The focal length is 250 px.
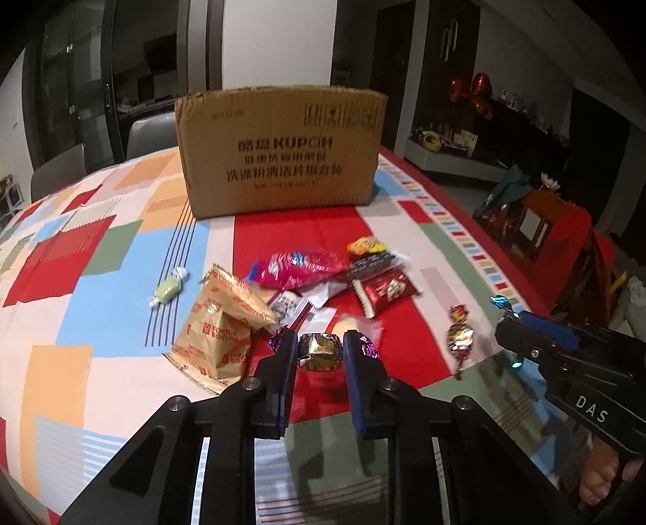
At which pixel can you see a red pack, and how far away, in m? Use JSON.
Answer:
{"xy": [384, 290], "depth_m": 0.198}

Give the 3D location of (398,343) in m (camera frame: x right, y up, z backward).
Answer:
(0.062, -0.054, -0.183)

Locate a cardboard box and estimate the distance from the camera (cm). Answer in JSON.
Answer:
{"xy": [279, 158], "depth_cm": 24.9}

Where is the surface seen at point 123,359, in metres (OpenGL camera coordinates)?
(-0.162, -0.069, -0.148)

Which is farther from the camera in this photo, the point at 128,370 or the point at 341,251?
the point at 341,251

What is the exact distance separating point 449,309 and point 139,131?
89.4cm

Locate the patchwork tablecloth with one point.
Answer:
(81,251)

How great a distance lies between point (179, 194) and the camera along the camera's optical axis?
0.337 meters

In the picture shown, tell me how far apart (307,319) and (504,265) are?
26.6cm

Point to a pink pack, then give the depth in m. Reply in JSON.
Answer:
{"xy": [298, 269], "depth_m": 0.194}

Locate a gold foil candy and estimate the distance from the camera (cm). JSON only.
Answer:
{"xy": [320, 355], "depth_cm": 11.2}

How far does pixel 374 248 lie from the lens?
0.235 meters

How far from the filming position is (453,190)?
7.254ft

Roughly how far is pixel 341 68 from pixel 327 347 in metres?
4.120

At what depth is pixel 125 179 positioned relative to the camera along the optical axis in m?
0.403

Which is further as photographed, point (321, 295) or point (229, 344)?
point (321, 295)

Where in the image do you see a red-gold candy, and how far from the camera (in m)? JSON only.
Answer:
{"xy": [458, 337], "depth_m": 0.173}

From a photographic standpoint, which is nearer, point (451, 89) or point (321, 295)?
point (321, 295)

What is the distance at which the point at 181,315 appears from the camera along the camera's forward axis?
0.186 m

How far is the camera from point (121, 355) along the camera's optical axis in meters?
0.150

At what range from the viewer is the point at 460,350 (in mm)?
167

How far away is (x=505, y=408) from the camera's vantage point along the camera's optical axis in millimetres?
137

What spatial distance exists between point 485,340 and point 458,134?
2736 millimetres
